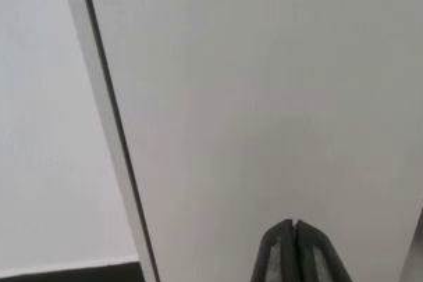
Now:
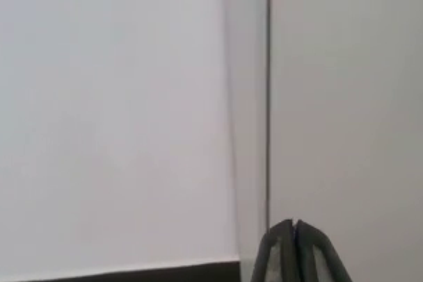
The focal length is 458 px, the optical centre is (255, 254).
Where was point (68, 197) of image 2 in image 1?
out of view
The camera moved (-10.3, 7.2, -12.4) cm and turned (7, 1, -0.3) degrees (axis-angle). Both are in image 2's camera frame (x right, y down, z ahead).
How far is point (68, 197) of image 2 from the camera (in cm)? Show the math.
Same point in image 1: out of view, so can't triangulate
Depth by eye: about 66.3 cm
